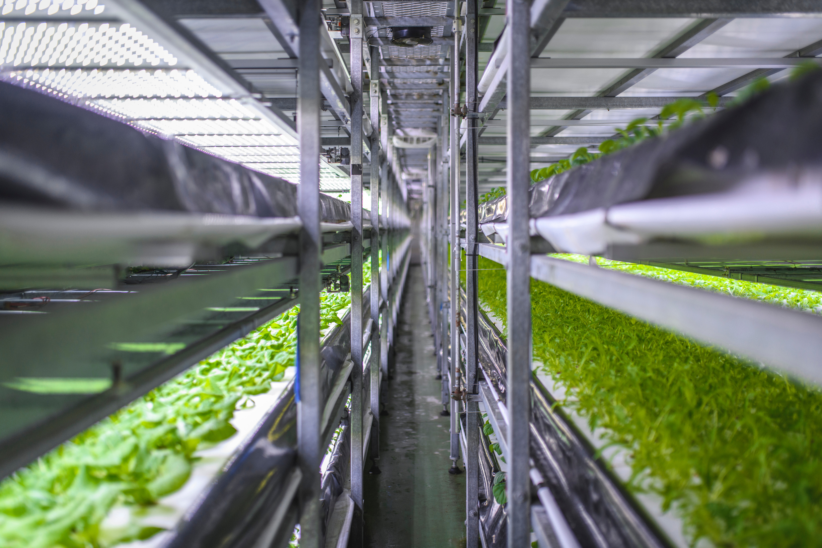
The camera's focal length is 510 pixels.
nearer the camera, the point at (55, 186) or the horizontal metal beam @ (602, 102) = the point at (55, 186)
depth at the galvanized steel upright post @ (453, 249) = 258.2 centimetres
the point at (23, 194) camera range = 71.3 centimetres
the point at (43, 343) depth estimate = 73.2 centimetres
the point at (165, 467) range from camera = 106.4 centimetres
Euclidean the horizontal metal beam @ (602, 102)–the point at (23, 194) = 192.8 centimetres
